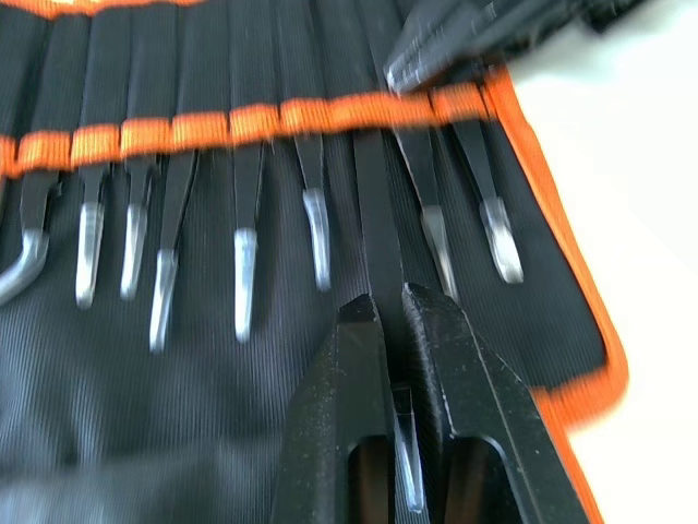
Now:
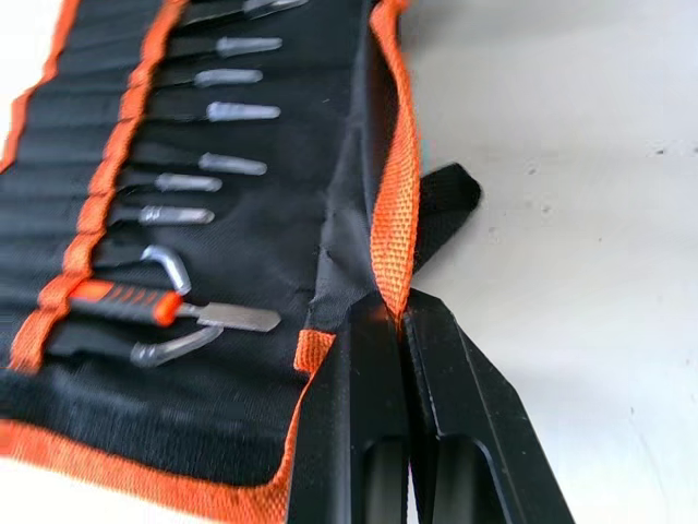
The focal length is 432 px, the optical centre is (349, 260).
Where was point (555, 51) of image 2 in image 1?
out of view
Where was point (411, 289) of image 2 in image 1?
on the gripper
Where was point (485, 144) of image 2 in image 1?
out of view
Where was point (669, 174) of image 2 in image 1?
out of view
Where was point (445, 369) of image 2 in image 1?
on the gripper
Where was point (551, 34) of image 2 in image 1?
out of view
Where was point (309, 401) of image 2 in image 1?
on the gripper
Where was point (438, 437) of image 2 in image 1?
on the gripper
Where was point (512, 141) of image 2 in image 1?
out of view
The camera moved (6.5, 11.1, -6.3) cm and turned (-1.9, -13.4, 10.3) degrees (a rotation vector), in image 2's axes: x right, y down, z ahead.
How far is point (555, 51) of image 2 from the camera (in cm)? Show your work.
Match in image 1: out of view, so can't triangulate
Estimated depth ≈ 12.5 cm
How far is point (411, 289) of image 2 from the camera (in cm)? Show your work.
Match in image 1: it moves with the camera, so can't triangulate
Estimated depth ≈ 8.9 cm
